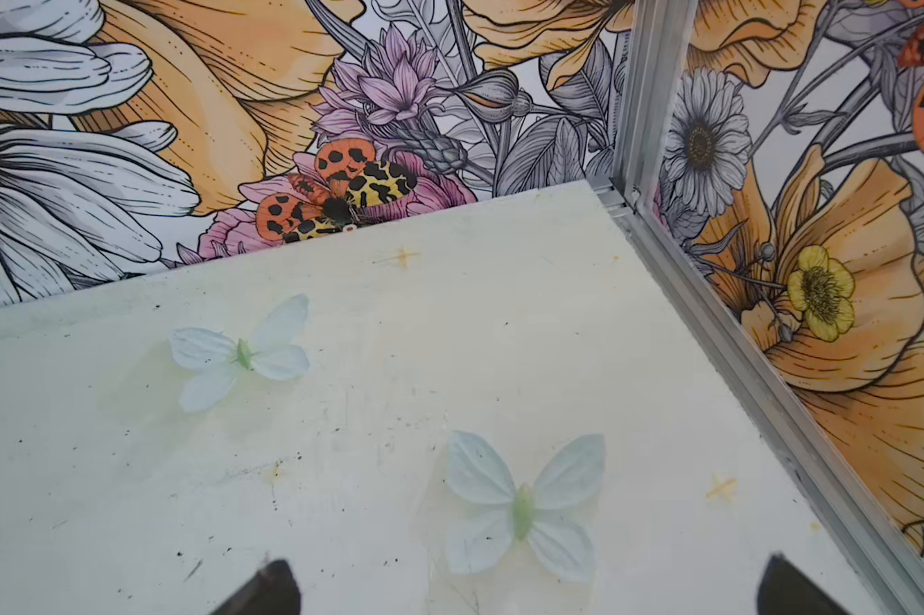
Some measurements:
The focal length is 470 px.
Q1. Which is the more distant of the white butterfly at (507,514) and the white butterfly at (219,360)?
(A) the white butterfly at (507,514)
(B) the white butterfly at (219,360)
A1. (B)

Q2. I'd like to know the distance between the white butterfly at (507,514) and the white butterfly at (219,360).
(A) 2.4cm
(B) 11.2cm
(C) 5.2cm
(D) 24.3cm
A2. (D)

